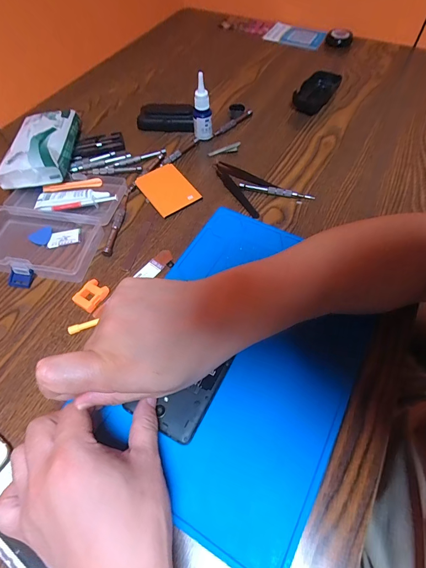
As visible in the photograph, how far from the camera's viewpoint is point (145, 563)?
0.611ft

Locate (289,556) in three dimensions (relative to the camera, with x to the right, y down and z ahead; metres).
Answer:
(0.058, 0.207, 0.238)

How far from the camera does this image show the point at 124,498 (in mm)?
200

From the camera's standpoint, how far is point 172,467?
0.27m

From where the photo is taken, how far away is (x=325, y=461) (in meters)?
0.27

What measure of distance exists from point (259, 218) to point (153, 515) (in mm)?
341

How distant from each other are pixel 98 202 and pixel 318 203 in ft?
0.99

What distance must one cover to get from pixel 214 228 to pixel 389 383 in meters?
0.26

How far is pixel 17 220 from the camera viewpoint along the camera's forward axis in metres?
0.42

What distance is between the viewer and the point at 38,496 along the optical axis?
0.20m

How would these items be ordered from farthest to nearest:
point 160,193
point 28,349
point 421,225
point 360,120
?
point 360,120, point 160,193, point 28,349, point 421,225

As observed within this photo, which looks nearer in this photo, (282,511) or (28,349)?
(282,511)

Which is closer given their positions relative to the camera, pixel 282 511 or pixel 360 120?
pixel 282 511

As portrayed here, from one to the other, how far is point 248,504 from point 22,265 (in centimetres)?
34.2

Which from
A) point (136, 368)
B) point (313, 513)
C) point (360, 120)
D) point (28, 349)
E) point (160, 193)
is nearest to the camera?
point (136, 368)

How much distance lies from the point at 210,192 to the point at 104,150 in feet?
0.64

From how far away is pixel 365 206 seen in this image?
0.43 metres

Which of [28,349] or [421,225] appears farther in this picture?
[28,349]

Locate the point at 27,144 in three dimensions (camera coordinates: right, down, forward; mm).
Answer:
(-267, -201, 451)

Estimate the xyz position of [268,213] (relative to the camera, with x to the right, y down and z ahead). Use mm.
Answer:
(75, -95, 424)

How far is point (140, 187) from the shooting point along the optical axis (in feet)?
1.46

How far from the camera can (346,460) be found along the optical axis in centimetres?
27.0

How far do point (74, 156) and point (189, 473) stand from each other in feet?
1.56
